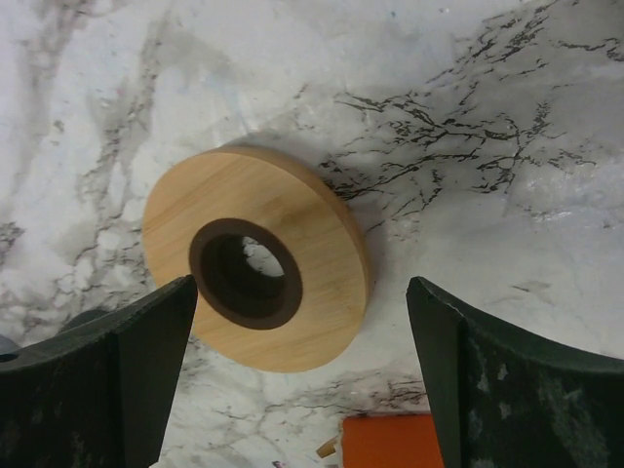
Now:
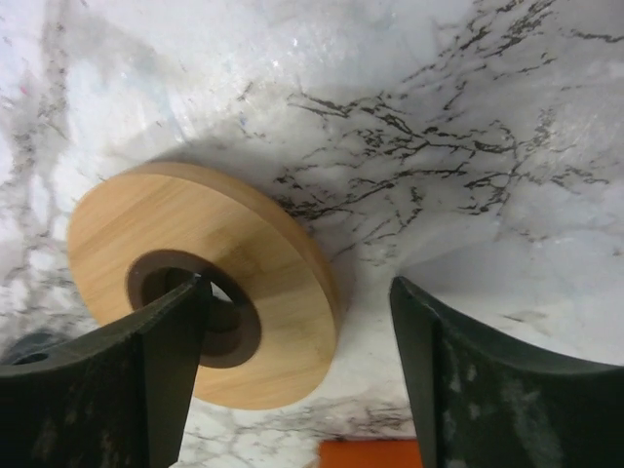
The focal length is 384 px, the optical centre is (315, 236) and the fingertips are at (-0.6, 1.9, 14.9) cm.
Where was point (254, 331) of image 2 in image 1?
[296, 292]
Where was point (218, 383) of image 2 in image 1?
[259, 346]
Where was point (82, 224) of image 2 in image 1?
[159, 198]
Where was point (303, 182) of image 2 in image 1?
[343, 167]
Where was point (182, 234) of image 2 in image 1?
[243, 204]
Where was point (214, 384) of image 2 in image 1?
[255, 347]
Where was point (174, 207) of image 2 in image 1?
[239, 180]
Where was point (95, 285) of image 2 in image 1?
[161, 253]
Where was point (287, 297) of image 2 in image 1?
[326, 259]
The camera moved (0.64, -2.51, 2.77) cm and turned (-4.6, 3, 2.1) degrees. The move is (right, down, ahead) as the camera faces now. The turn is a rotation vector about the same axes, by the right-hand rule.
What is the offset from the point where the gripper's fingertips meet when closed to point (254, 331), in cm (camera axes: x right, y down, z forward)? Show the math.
Match in image 1: (296, 292)
Lens distortion: small
With the camera's turn undone = (296, 292) rotated by (4.6, -3, -2.1) degrees = (278, 262)
Disparity in y = 262 - 331 = -69 px
Pixels from centre = 262 - 236 = 26 px
Depth = (focal length · move down - pixels from centre · move ahead) / disparity = (384 · (-2.51) - 26 · 2.77) / (-69) = (-963.84 - 72.02) / (-69) = -1035.86 / (-69) = 15.0 cm
Right of the camera = (x - centre x) · depth / focal length = (254 - 315) · 15.0 / 384 = -2.4 cm
Down from the camera = (y - centre y) · depth / focal length = (331 - 236) · 15.0 / 384 = 3.7 cm
From the fingertips = (right, down, depth) - fingertips = (-2.4, 3.7, 15.0) - (-0.6, 1.9, 14.9) = (-1.8, 1.8, 0.1) cm
Would the fingertips close on that exact spot? maybe
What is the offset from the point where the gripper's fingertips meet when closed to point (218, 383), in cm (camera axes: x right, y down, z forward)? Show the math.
Match in image 1: (259, 346)
Lens distortion: small
With the camera's turn undone = (259, 346) rotated by (4.6, -3, -2.1) degrees = (243, 316)
Disparity in y = 316 - 383 = -67 px
Pixels from centre = 316 - 236 = 80 px
Depth = (focal length · move down - pixels from centre · move ahead) / disparity = (384 · (-2.51) - 80 · 2.77) / (-67) = (-963.84 - 221.6) / (-67) = -1185.44 / (-67) = 17.7 cm
Right of the camera = (x - centre x) · depth / focal length = (218 - 315) · 17.7 / 384 = -4.5 cm
Down from the camera = (y - centre y) · depth / focal length = (383 - 236) · 17.7 / 384 = 6.8 cm
From the fingertips = (right, down, depth) - fingertips = (-4.5, 6.8, 17.7) - (-0.6, 1.9, 14.9) = (-3.9, 4.9, 2.8) cm
Would the fingertips close on that exact spot? no
